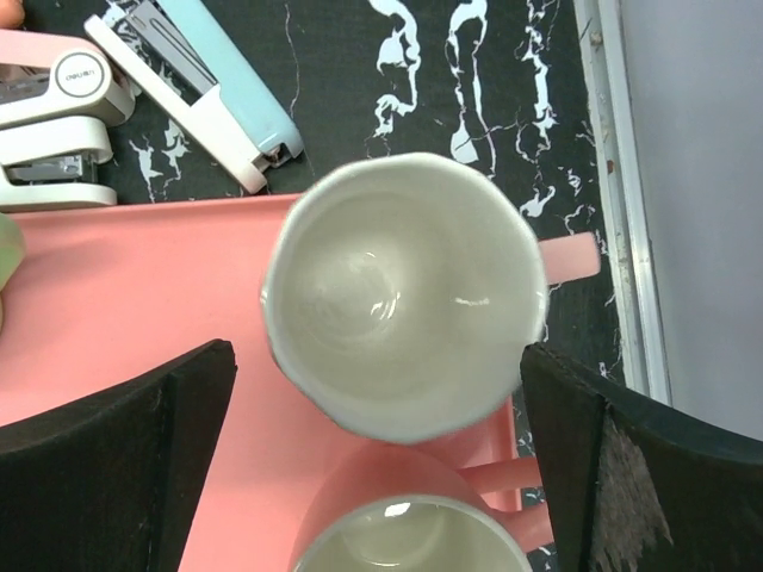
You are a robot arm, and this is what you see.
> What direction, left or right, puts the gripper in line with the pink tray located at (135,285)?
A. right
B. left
B.
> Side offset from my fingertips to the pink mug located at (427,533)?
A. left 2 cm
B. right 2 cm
B.
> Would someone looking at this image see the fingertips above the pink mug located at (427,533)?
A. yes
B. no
A.
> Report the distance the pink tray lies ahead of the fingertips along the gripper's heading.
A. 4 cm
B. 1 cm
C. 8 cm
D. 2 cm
C.
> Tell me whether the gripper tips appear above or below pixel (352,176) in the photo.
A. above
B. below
B.
